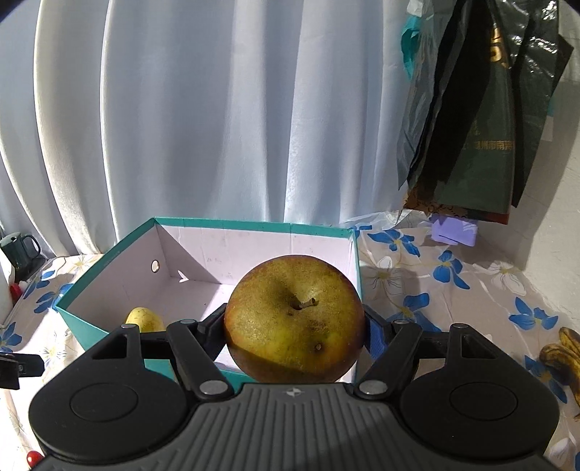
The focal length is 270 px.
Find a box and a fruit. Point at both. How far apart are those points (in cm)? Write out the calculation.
Box: at (176, 267), depth ≈ 40.0 cm
Fruit: at (294, 316), depth ≈ 10.1 cm
Difference across the image ≈ 18.6 cm
Depth difference = 40.0 - 10.1 = 29.9 cm
Distance = √(difference across the image² + depth difference²) = √(18.6² + 29.9²) = 35.2 cm
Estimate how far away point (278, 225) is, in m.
0.334
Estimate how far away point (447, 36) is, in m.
0.186
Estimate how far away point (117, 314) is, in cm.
29.1
